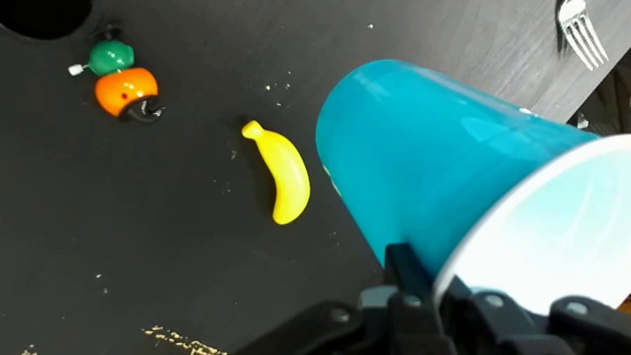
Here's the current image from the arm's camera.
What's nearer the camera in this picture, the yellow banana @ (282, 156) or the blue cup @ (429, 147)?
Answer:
The blue cup.
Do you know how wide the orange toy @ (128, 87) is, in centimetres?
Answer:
Roughly 4.0 centimetres.
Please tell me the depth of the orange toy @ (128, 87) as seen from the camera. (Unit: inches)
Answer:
Roughly 13.8 inches.
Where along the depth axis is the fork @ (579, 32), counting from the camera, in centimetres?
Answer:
Roughly 47.7 centimetres.
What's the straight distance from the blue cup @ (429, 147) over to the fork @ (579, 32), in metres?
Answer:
Roughly 0.400 metres.
